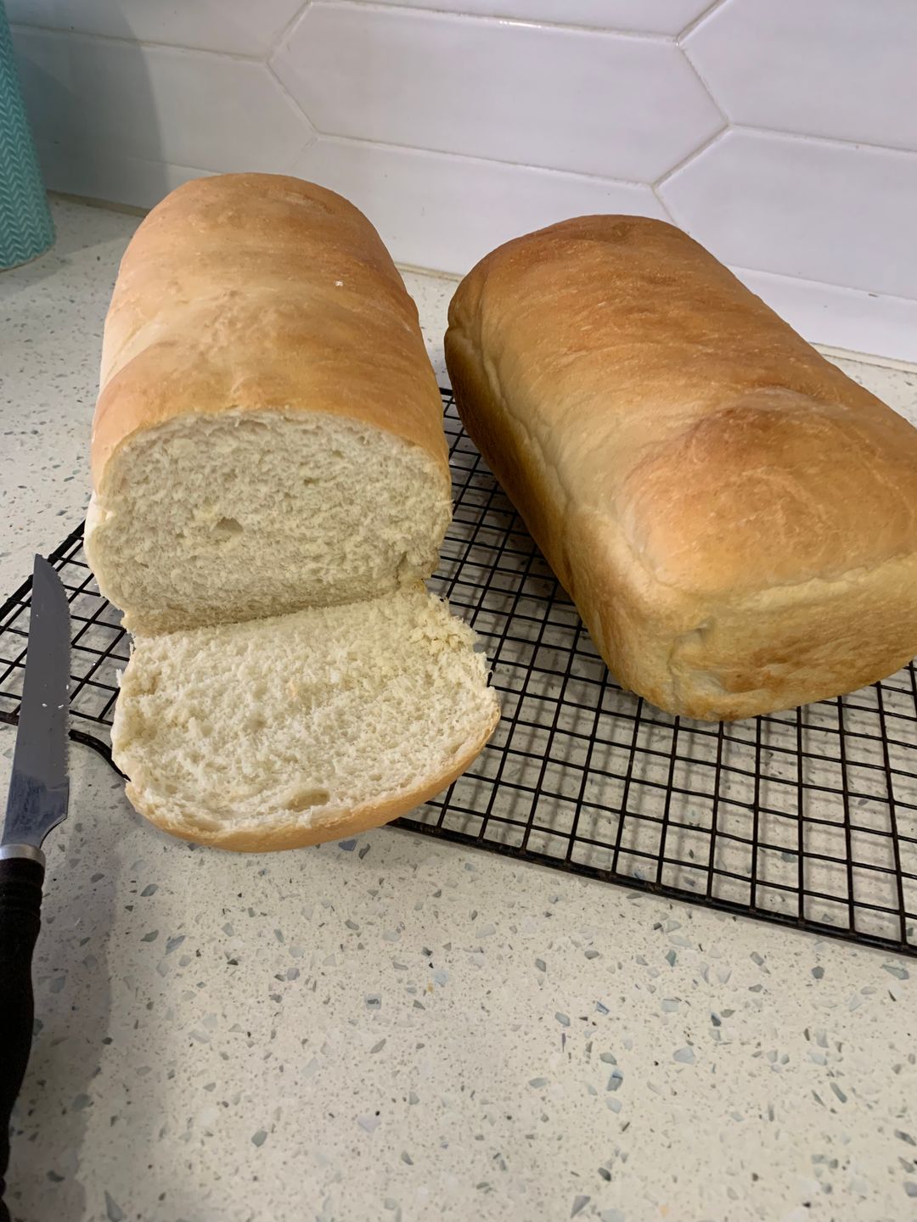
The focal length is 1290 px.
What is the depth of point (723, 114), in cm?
54.9
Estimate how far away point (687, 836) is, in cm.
39.4
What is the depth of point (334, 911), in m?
0.38
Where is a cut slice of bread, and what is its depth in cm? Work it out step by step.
Location: (303, 722)
Endpoints: (116, 759), (486, 682)
Size in the image = sqrt((486 - 116)**2 + (759 - 682)**2) = 378 px
True size ~ 11.5 cm
Depth = focal length * true size / size in the image = 1290 * 11.5 / 378 = 39.2 cm
